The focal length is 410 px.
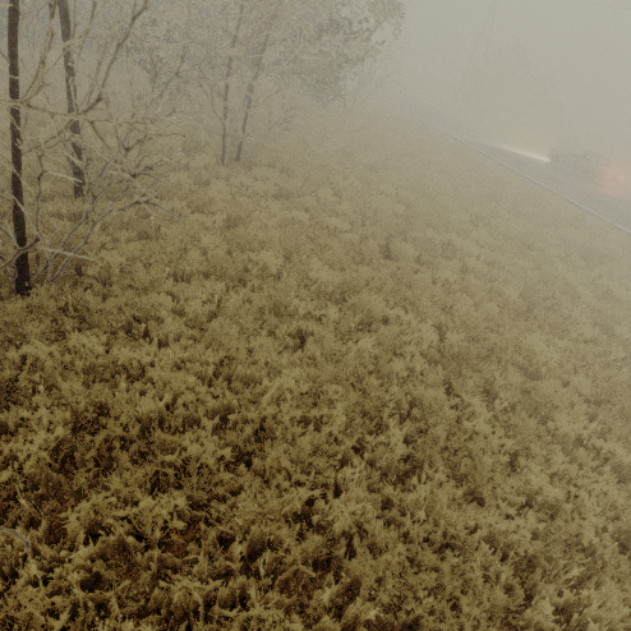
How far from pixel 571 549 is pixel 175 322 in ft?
18.4

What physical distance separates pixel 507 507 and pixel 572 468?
1.27 metres

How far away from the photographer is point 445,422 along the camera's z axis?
16.6 feet

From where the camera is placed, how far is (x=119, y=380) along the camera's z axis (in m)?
5.51

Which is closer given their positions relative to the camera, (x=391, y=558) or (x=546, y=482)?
(x=391, y=558)

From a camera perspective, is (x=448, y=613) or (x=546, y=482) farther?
(x=546, y=482)

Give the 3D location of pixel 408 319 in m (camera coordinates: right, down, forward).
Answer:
(1.61, 0.06, 6.99)

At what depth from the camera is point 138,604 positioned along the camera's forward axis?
3498mm

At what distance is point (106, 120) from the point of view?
7.21 ft

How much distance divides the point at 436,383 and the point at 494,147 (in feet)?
81.5

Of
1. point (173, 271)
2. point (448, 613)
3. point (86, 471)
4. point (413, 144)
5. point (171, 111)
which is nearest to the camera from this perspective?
point (448, 613)

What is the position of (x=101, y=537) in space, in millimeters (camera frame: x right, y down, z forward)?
(-1828, 1897, 3681)

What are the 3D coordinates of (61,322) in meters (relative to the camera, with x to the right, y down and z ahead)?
(-3.51, 0.08, 5.91)

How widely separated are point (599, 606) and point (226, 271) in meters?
6.70

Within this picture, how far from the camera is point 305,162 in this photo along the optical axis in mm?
13602

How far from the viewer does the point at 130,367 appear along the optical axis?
548 cm

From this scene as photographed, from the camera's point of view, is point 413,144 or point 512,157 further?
point 512,157

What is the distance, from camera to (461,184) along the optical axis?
16.3 meters

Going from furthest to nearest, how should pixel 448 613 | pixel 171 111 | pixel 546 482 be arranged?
1. pixel 171 111
2. pixel 546 482
3. pixel 448 613

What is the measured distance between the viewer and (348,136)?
733 inches

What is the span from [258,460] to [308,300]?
3.15 m

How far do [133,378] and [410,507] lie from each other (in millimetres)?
3808
